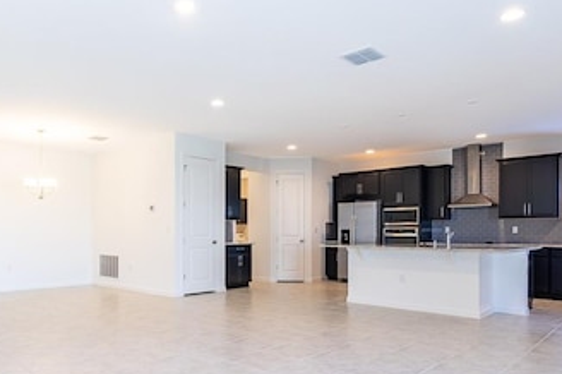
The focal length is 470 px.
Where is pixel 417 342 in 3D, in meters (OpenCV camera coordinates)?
(1.37, 1.61, 4.82)

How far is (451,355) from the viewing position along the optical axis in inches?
169

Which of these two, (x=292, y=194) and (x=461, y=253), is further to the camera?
(x=292, y=194)

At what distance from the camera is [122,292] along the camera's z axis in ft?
27.1

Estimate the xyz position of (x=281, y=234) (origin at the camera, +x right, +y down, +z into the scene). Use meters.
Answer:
(-0.03, 1.13, 10.79)

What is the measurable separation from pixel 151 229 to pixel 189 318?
2750mm

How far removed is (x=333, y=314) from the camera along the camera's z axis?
637 centimetres

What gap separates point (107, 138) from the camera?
8121 mm

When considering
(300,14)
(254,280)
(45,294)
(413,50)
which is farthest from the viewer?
(254,280)

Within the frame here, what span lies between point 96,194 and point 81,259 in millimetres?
1396

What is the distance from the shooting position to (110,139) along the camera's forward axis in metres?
8.30

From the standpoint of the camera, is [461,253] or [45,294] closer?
[461,253]

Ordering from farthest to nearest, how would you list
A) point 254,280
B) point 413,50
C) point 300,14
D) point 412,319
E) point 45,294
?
point 254,280, point 45,294, point 412,319, point 413,50, point 300,14

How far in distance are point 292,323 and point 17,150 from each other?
6248 millimetres

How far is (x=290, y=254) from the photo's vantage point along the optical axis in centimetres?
1071

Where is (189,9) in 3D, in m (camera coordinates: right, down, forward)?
(-0.69, -1.27, 3.55)

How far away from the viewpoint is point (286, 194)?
36.0 ft

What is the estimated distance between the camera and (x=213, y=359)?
3.97 m

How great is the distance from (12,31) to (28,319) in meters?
3.57

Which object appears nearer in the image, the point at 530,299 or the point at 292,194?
the point at 530,299

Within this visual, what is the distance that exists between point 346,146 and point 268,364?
6375 mm

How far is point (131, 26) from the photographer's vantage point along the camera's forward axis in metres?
3.80

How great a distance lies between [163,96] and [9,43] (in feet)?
6.52
